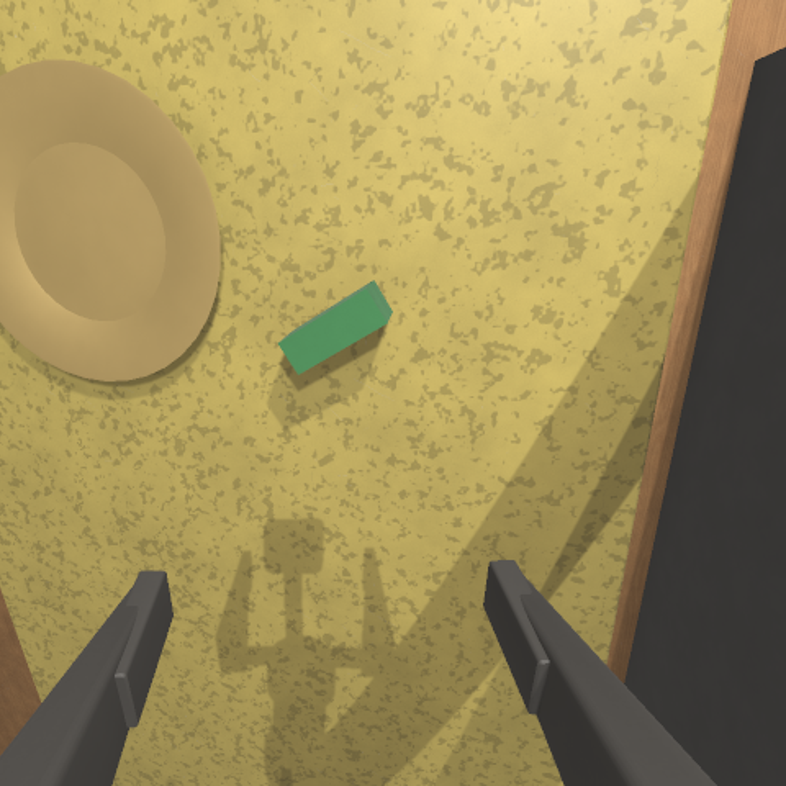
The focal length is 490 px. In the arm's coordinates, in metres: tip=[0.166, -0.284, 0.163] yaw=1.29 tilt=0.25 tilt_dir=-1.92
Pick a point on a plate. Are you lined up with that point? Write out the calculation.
Plate: pixel (84, 220)
Going straight down, the gripper lands at: (400, 348)
Gap right in the picture ≈ -0.249 m
Gap up in the picture ≈ 0.096 m
Picture right, in the arm's axes = (cos(yaw), sin(yaw)) = (cos(1.29), sin(1.29)) = (0.277, 0.961)
Picture up, in the arm's axes = (-sin(yaw), cos(yaw)) = (-0.961, 0.277)
Move = gap right × picture right + gap up × picture up = -0.249 × (0.277, 0.961) + 0.096 × (-0.961, 0.277) = (-0.161, -0.213) m
New position = tip + move = (0.166, -0.284) + (-0.161, -0.213) = (0.005, -0.497) m
Length of the move = √((-0.161)² + (-0.213)²) = 0.267 m
Lined up (within 0.02 m)? 0.267 ≥ 0.02, so no
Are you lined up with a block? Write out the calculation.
Block: pixel (336, 328)
Going straight down, the gripper lands at: (400, 348)
Gap right in the picture ≈ -0.040 m
Gap up in the picture ≈ 0.024 m
Picture right, in the arm's axes = (cos(yaw), sin(yaw)) = (cos(1.29), sin(1.29)) = (0.277, 0.961)
Picture up, in the arm's axes = (-sin(yaw), cos(yaw)) = (-0.961, 0.277)
Move = gap right × picture right + gap up × picture up = -0.040 × (0.277, 0.961) + 0.024 × (-0.961, 0.277) = (-0.034, -0.032) m
New position = tip + move = (0.166, -0.284) + (-0.034, -0.032) = (0.132, -0.316) m
Length of the move = √((-0.034)² + (-0.032)²) = 0.047 m
Lined up (within 0.02 m)? 0.047 ≥ 0.02, so no
